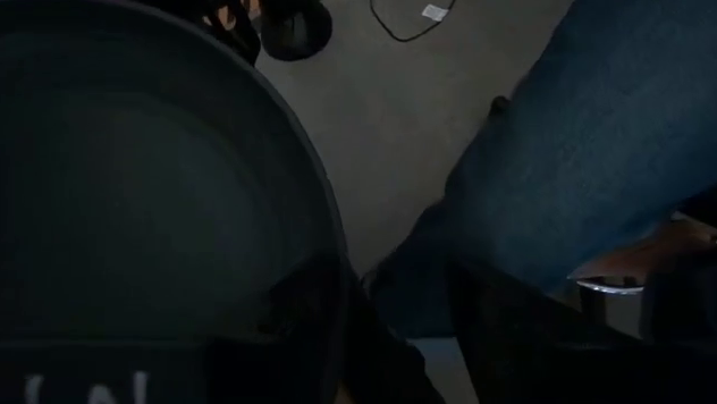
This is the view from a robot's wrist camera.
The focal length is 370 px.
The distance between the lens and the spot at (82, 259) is 121 mm.
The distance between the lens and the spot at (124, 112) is 120 mm.
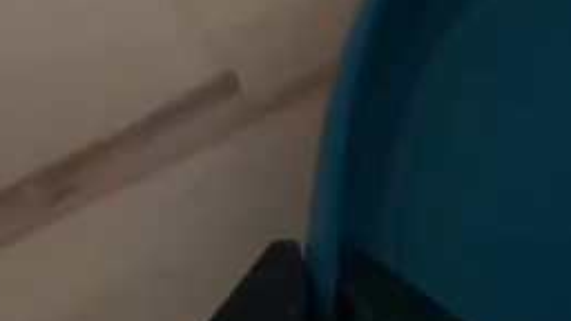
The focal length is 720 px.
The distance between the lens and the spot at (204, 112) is 131 mm.
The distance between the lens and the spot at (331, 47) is 140 mm.
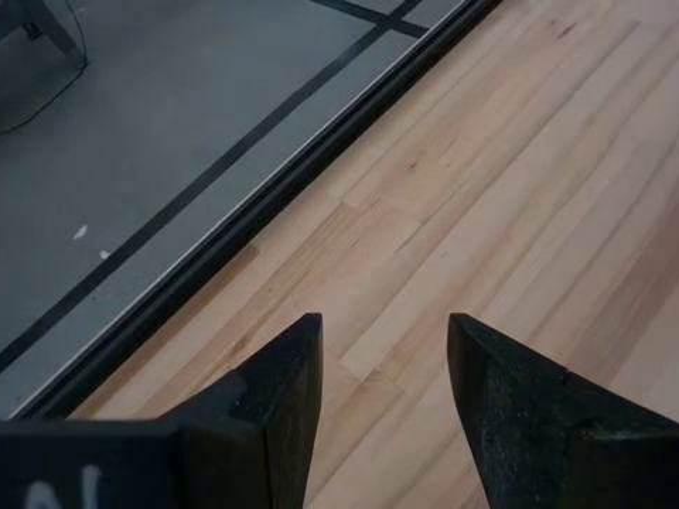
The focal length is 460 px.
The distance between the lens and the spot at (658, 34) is 412 mm.
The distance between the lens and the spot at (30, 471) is 35 mm.
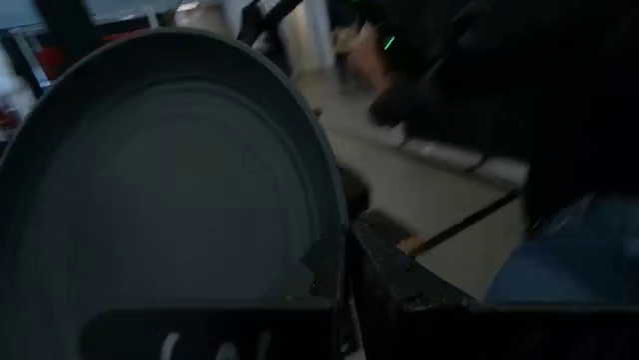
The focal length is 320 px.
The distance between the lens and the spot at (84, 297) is 132 mm.
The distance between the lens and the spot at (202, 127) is 133 mm.
